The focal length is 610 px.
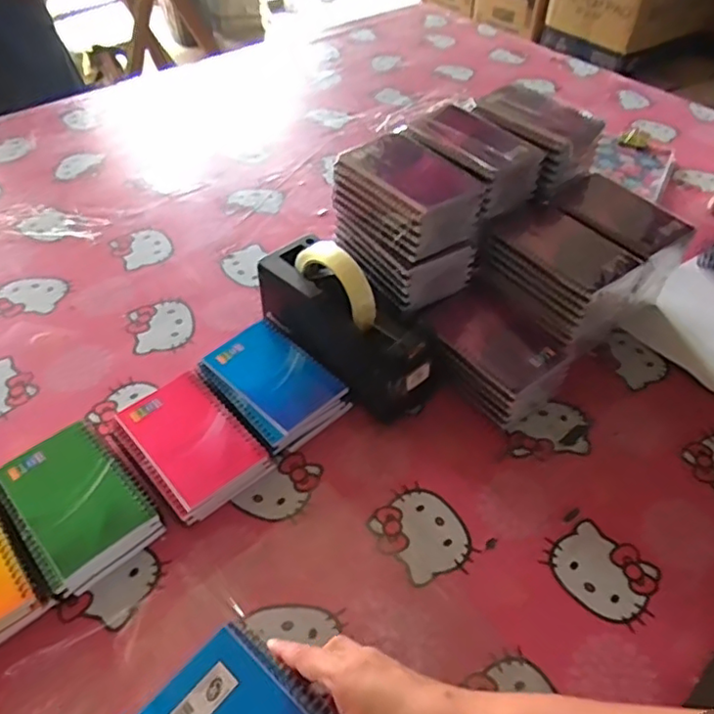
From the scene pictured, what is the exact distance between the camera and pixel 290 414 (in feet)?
1.866

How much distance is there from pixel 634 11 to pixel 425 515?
1.805 m

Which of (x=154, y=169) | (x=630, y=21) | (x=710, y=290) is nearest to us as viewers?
(x=710, y=290)

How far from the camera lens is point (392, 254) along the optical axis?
1.957ft

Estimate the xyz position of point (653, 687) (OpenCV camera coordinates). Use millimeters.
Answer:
(216, 241, 442)

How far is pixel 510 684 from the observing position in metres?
0.442

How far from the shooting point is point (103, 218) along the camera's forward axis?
2.699ft

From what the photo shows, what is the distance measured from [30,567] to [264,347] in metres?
0.280

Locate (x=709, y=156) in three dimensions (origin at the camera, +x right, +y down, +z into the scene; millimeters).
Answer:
(570, -323, 979)

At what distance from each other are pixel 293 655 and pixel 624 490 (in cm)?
33.7

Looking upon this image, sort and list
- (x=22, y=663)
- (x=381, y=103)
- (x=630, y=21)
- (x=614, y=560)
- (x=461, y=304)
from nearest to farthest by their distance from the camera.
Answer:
1. (x=22, y=663)
2. (x=614, y=560)
3. (x=461, y=304)
4. (x=381, y=103)
5. (x=630, y=21)

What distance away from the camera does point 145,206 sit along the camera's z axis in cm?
84.6

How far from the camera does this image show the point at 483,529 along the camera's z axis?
1.718ft

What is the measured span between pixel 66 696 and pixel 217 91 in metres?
0.978

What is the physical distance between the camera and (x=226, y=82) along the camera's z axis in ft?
3.750

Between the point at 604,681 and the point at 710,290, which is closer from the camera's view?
the point at 604,681

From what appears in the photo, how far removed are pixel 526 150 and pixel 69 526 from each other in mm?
557

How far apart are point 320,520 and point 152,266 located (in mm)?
405

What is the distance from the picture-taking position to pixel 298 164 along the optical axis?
92.7 centimetres

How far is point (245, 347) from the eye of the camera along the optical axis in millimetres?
623

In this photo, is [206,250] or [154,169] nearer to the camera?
[206,250]

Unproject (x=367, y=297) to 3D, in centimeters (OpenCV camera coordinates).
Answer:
(1.0, -5.6, 57.4)

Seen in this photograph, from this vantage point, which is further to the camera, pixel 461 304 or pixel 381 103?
pixel 381 103
